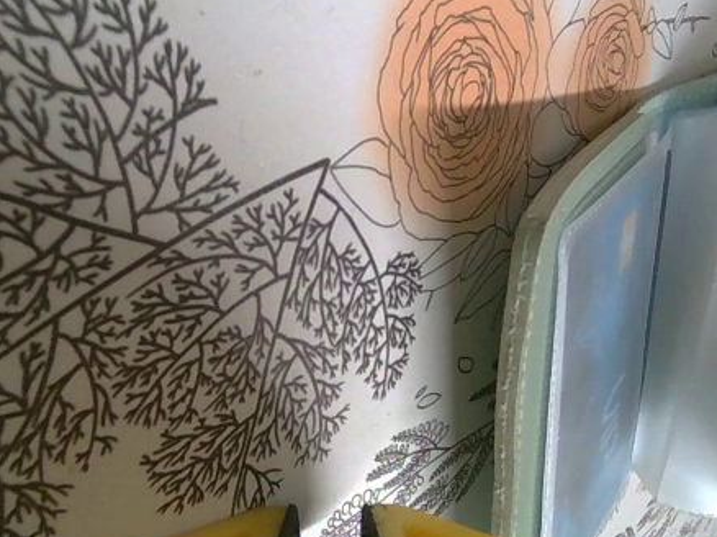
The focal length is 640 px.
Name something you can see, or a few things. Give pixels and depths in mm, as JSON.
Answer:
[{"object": "blue card", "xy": [606, 349], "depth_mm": 122}]

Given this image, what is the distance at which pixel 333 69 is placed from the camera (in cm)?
7.6

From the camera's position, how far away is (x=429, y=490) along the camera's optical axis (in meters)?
0.118

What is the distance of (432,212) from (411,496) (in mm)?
53

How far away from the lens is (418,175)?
3.62 inches

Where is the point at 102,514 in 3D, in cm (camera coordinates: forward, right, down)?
(6.8, -2.9, 2.8)

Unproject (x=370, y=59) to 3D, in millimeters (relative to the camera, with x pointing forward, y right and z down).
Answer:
(80, 1, -26)

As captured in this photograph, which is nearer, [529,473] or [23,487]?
[23,487]

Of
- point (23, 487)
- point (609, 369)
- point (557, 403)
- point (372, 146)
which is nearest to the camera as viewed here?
point (23, 487)

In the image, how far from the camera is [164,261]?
0.217 feet

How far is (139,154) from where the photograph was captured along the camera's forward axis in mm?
61

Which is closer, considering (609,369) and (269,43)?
(269,43)

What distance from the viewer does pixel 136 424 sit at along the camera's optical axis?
69 millimetres

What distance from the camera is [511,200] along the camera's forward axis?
0.365 ft

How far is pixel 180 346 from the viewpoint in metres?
0.070

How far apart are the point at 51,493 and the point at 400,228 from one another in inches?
2.20

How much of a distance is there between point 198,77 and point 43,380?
34 mm
